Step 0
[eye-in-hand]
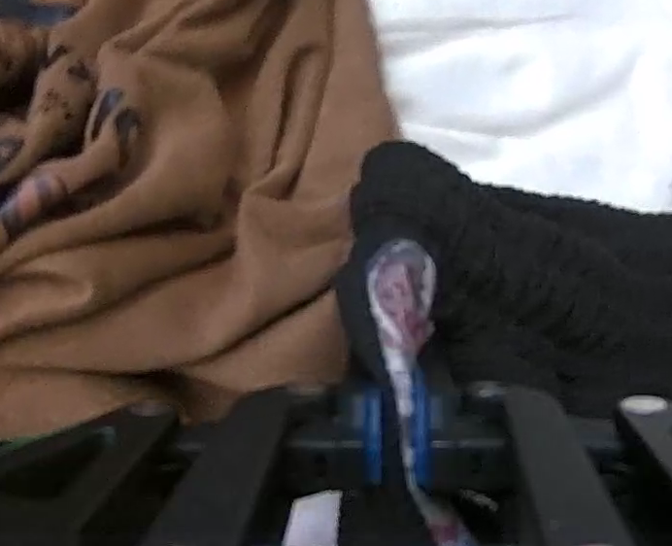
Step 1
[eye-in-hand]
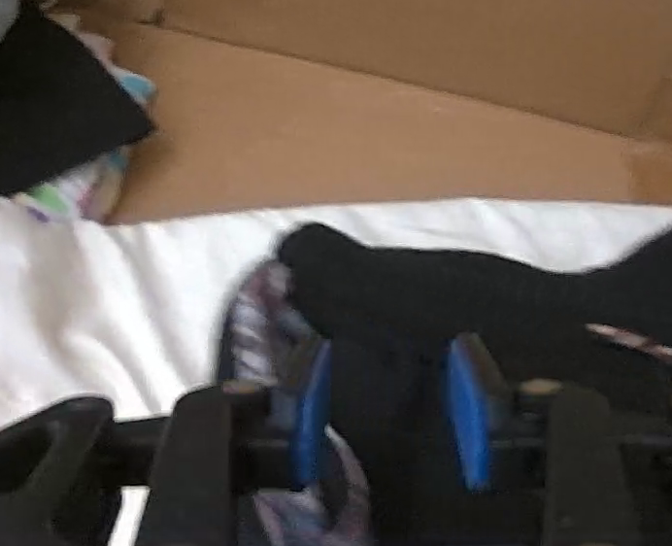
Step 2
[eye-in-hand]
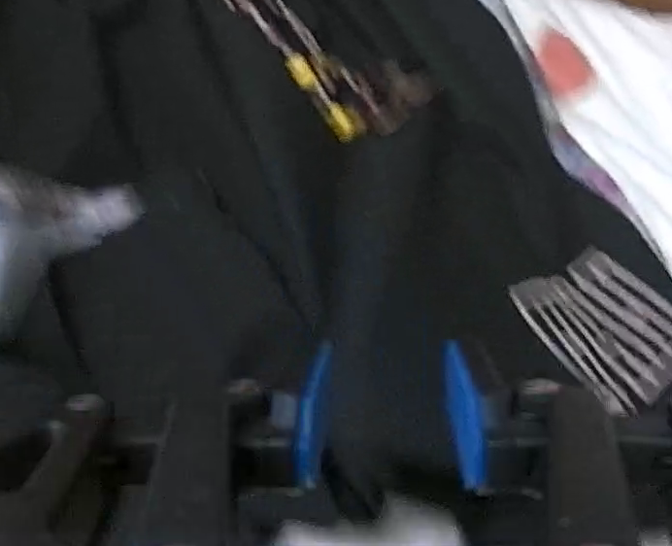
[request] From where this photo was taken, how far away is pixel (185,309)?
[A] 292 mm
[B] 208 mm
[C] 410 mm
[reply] A
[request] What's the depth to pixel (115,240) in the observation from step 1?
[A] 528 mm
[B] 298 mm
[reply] B
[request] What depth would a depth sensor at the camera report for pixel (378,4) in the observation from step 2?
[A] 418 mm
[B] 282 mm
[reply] A
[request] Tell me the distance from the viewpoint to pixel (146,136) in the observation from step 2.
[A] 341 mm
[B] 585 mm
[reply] A
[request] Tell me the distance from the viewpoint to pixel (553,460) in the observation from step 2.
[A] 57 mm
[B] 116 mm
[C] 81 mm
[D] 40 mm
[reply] C
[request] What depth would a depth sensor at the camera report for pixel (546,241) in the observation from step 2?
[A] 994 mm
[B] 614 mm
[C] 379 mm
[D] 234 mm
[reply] C
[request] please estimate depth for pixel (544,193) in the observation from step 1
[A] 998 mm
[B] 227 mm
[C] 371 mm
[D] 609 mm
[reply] C
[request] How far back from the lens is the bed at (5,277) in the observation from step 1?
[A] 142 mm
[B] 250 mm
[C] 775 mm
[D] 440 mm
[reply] B
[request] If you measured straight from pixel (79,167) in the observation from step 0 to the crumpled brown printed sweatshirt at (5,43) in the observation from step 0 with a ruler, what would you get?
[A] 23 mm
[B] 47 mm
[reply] B
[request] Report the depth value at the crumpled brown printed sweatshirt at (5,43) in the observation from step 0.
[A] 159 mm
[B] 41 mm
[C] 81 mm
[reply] A
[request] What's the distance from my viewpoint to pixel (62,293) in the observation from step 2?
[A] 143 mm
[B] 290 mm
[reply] B
